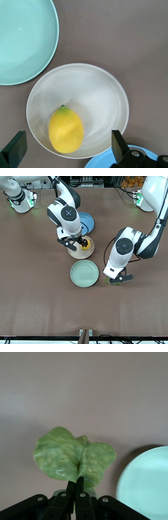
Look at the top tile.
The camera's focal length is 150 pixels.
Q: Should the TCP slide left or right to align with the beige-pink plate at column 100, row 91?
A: right
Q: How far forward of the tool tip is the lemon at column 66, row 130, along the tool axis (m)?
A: 0.076 m
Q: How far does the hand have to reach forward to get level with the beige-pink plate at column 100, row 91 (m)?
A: 0.122 m
